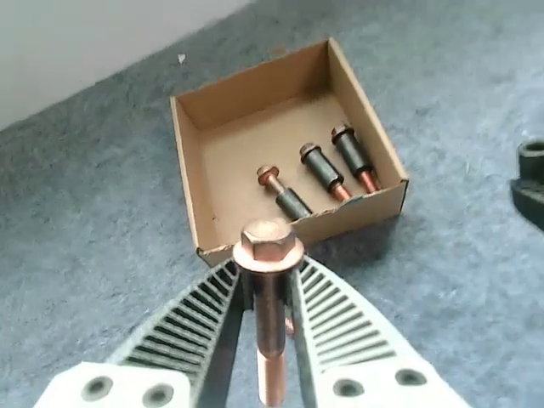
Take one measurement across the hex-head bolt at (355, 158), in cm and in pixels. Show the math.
Physical size: about 1.8 cm
Edges: (347, 163), (366, 153)
Apparent size = sqrt((366 - 347)^2 + (163 - 153)^2) = 21 px
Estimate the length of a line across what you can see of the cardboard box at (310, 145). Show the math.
Physical size: about 15.2 cm
Edges: (184, 190), (379, 121)
Apparent size = sqrt((379 - 184)^2 + (190 - 121)^2) = 207 px
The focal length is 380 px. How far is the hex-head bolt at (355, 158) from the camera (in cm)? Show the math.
Depth = focal length * physical size / apparent size = 380 * 1.8 / 21 = 32.6 cm
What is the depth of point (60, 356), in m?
0.301
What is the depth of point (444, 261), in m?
0.275
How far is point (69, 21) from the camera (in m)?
0.387
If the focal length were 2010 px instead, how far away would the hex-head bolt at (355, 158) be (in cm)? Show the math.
Depth = focal length * physical size / apparent size = 2010 * 1.8 / 21 = 172.3 cm
